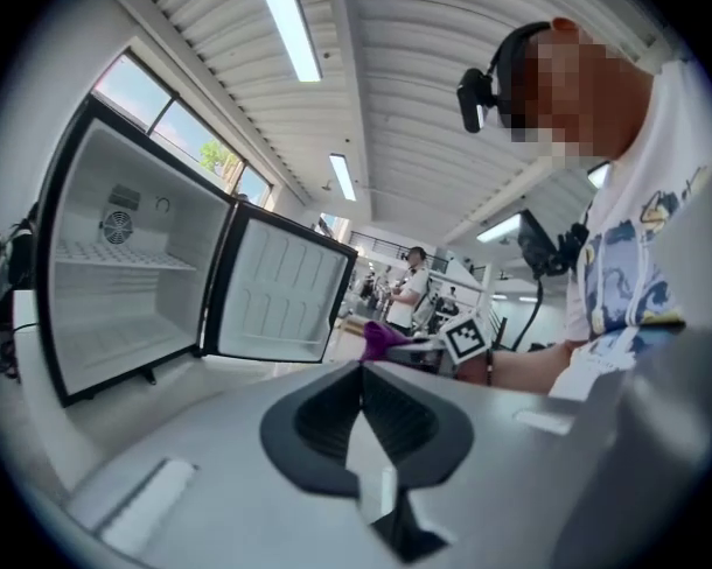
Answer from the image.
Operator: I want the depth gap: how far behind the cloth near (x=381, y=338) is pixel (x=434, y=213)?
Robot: 269.8 cm
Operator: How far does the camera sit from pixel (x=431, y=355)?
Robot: 28.4 cm
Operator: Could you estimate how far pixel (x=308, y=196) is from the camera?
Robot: 397.6 cm
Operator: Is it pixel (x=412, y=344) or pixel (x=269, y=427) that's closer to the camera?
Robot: pixel (x=269, y=427)
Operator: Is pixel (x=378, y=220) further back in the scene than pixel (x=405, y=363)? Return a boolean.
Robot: true
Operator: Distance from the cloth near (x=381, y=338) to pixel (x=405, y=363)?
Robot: 6.6 cm
